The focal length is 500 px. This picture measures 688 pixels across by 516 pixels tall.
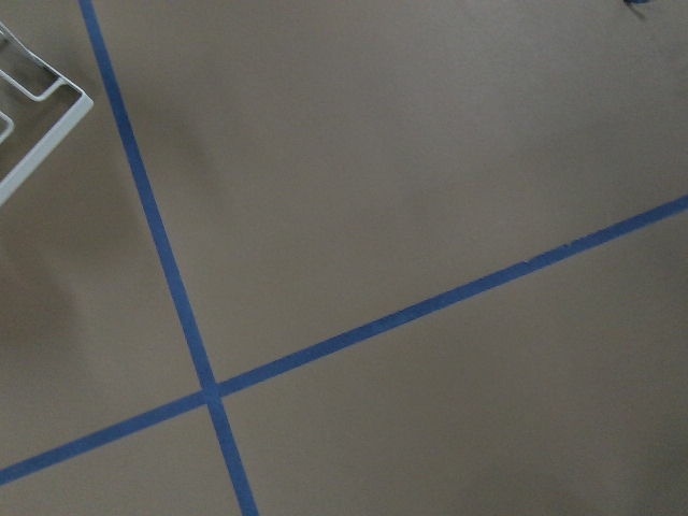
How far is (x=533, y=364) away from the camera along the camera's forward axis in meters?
0.338

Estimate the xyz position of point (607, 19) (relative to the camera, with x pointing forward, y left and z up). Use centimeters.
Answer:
(39.3, -20.8, 19.1)

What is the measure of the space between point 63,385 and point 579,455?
1.130 feet

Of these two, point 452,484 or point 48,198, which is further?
point 48,198

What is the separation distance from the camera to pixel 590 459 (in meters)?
0.326

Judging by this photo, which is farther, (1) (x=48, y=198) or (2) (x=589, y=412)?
(1) (x=48, y=198)

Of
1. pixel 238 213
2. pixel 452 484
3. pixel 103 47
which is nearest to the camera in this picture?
pixel 452 484

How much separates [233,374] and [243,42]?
9.90 inches

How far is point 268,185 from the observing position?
36.4cm

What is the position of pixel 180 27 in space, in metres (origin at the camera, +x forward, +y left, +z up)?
(0.390, 0.129, 0.183)

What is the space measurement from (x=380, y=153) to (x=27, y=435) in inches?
12.12

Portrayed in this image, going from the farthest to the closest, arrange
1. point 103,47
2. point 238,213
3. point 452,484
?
point 103,47 > point 238,213 > point 452,484

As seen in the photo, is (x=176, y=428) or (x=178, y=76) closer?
(x=176, y=428)

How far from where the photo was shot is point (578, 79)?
0.382 metres

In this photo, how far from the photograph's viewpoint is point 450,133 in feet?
1.223

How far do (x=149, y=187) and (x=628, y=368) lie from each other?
1.172 feet

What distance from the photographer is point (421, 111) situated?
37.6 cm

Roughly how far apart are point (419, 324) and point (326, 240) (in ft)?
0.288

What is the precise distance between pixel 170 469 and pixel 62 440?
7.4cm

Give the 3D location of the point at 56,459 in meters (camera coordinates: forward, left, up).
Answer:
(0.324, 0.188, -0.130)

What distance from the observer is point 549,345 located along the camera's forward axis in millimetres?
341

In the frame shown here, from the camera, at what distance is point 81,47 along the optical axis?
38.6 centimetres

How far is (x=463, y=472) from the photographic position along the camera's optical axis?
0.324 meters
